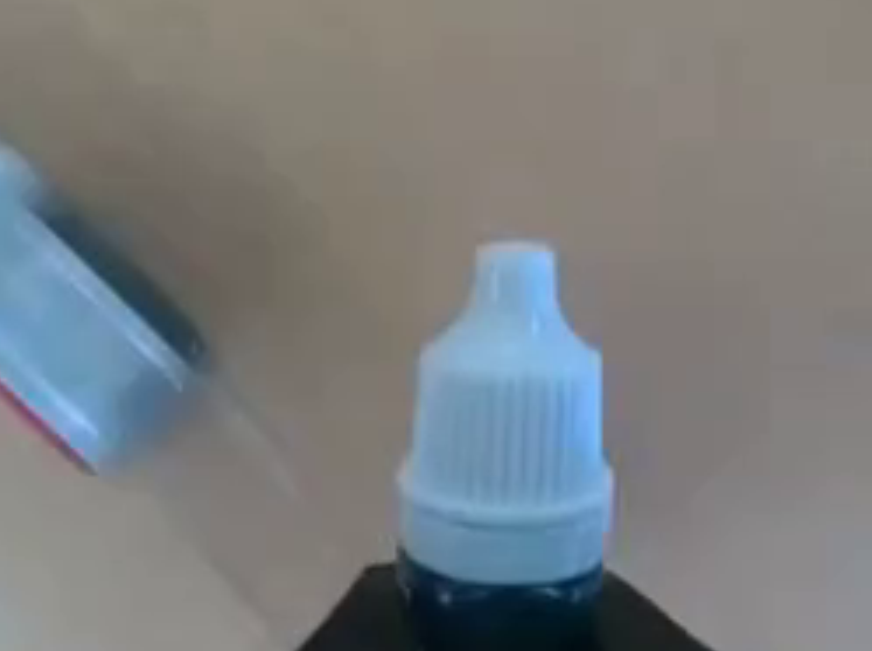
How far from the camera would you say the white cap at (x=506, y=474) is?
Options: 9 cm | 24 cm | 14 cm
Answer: 9 cm
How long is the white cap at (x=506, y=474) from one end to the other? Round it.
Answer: 3 cm
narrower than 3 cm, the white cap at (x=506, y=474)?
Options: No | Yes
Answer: Yes
